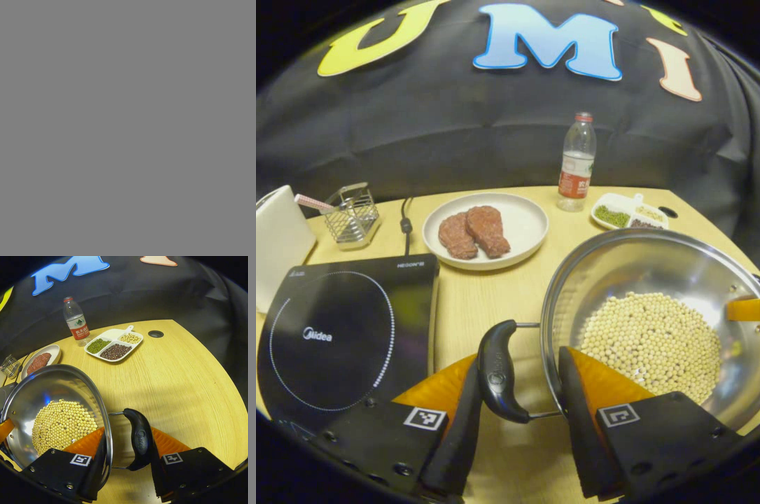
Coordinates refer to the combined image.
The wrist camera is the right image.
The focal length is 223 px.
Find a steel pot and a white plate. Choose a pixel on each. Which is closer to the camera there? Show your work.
Steel pot: pixel (658, 266), depth ~ 24.2 cm
White plate: pixel (525, 216), depth ~ 42.3 cm
Depths: 24.2 < 42.3
Closer: steel pot
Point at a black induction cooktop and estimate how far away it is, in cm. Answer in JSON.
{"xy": [343, 336], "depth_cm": 16.8}
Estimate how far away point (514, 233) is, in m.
0.387
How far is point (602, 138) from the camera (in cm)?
46.5
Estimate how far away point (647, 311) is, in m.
0.226
